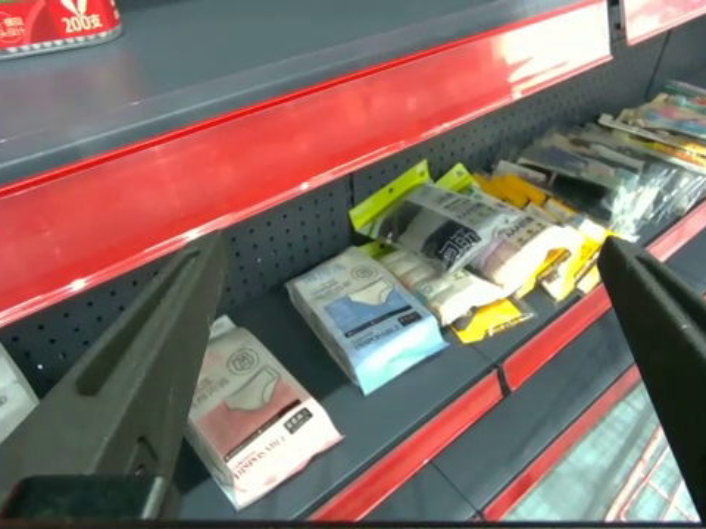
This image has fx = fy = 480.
Input: Range to the spot at column 315, row 271? A rough figure will do. Write numbers in words.
Output: sixty-six centimetres
Input: how much further back is the spot at column 66, row 28 compared to the spot at column 119, row 113
A rough figure will do. Write numbers in words.
Output: six centimetres
Input: Say which is more distant from the camera: the spot at column 369, row 146 or the spot at column 687, row 307.
Output: the spot at column 369, row 146
Input: What's the z-distance of the spot at column 186, row 291 from the camera? A rough figure will do. Write numbers in words.
Output: eleven centimetres
Input: I'm wondering how far the spot at column 119, row 113 is from the spot at column 43, row 487. A rough figure will do. Write numbers in words.
Output: fifteen centimetres
Input: Give me the depth of the spot at column 43, row 487. A rough figure will do. Write numbers in words.
Output: seven centimetres
